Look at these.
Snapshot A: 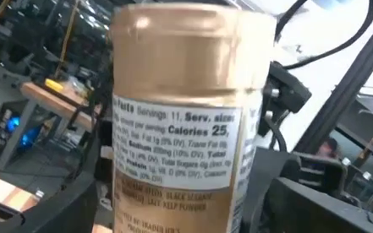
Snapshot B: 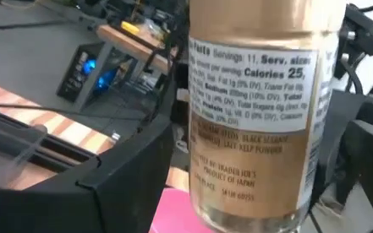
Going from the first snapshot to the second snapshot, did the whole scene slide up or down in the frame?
Up
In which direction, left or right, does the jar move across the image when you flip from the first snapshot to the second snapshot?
Right
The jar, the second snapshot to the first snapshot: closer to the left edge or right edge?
Left edge
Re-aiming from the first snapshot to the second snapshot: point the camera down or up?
Down
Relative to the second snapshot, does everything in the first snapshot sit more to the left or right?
Left
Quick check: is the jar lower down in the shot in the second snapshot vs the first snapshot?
No
